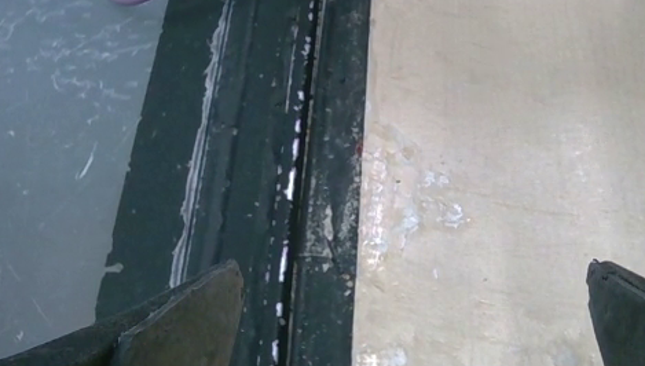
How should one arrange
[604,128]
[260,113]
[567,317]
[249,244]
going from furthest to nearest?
[260,113], [249,244], [604,128], [567,317]

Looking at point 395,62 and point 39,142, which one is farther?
point 39,142

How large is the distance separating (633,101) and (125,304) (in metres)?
0.30

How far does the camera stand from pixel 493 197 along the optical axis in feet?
1.00

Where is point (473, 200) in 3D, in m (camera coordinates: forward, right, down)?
(0.308, 0.080, 0.009)

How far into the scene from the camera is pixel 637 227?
270mm

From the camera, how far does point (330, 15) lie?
0.39 metres

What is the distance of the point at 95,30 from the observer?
0.45 metres

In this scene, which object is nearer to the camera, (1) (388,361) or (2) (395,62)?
(1) (388,361)

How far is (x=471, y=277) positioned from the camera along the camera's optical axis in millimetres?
295

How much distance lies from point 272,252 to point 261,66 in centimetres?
12.2

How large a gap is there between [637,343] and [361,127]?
252 mm

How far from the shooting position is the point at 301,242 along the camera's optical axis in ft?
1.11

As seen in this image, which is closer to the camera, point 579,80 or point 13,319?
point 579,80

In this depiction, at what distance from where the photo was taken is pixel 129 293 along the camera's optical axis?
360 mm

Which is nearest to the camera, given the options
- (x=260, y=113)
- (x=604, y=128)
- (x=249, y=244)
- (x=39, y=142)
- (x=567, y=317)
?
(x=567, y=317)

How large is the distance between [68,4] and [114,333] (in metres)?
0.43

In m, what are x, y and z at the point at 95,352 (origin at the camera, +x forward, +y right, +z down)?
(0.093, -0.031, 0.024)

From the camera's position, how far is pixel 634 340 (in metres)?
0.11

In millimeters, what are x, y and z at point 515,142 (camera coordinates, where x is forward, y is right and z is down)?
(309, 103, -21)

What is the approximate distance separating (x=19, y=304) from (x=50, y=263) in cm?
2.7

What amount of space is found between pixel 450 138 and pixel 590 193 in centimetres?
8.1

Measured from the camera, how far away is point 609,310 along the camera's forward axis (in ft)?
0.41
